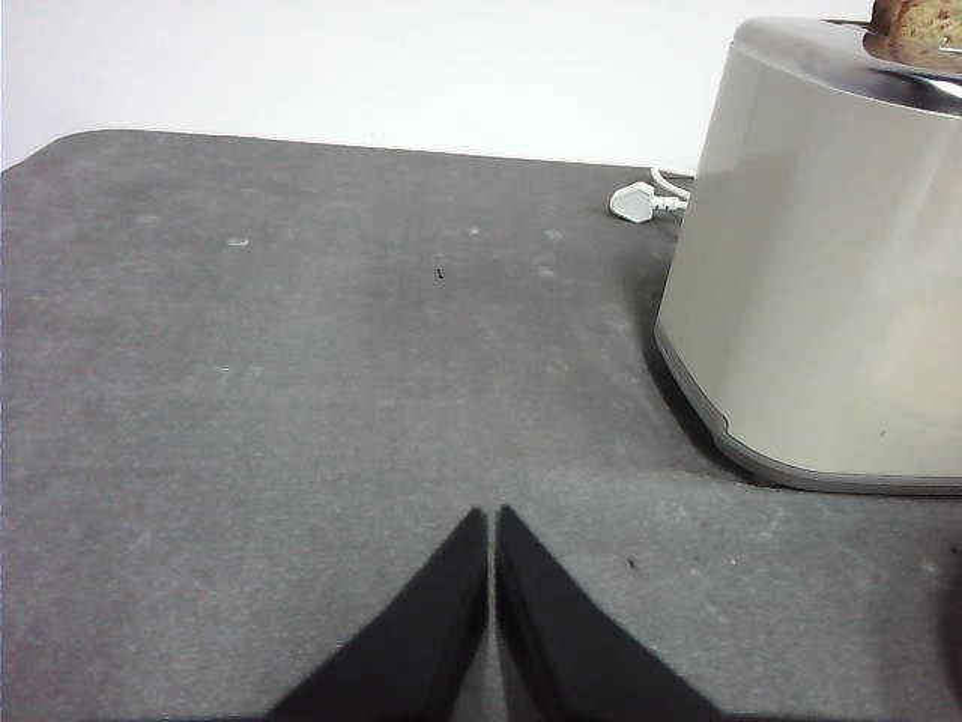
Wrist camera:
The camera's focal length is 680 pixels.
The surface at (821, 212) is 13 cm above the table.
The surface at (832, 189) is 14 cm above the table.
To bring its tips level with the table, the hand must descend 12 cm.
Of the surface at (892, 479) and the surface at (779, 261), the surface at (892, 479) is lower.
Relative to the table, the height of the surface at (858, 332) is 9 cm.
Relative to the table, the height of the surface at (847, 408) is 6 cm.
